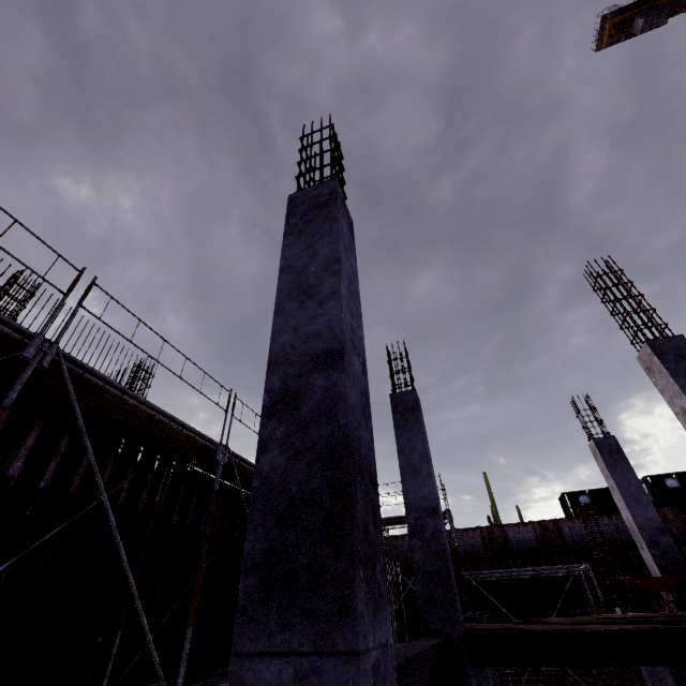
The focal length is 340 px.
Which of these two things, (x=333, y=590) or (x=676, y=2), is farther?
(x=676, y=2)

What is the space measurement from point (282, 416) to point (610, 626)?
583 centimetres

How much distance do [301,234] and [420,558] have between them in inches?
217

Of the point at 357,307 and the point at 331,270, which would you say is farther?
the point at 357,307

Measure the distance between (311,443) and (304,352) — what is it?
2.28 feet

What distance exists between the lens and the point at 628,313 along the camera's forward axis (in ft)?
24.5

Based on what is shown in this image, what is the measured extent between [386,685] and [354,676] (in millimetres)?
397

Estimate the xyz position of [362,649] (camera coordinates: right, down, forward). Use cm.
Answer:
(8, 128, 144)

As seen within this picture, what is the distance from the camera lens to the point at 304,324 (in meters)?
2.64

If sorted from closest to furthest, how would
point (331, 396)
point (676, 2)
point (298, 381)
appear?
point (331, 396) → point (298, 381) → point (676, 2)

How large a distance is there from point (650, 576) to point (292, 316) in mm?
31537

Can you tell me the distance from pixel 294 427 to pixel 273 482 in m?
0.34

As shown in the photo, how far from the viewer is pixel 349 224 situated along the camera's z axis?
4004 millimetres

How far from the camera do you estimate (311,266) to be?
3049mm

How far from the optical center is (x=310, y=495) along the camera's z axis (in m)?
1.84

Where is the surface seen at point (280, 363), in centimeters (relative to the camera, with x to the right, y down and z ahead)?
(-45, 15, 248)

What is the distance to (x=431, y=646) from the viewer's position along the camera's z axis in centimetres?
347

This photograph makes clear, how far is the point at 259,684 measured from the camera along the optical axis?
1.45 meters

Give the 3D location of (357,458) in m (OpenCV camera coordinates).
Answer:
(0.09, 0.68, 2.03)

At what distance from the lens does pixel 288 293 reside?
2.93 metres

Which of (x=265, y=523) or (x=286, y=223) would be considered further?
(x=286, y=223)

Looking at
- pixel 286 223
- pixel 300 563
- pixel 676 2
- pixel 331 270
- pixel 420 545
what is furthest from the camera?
pixel 676 2

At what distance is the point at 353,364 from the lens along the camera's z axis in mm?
2486
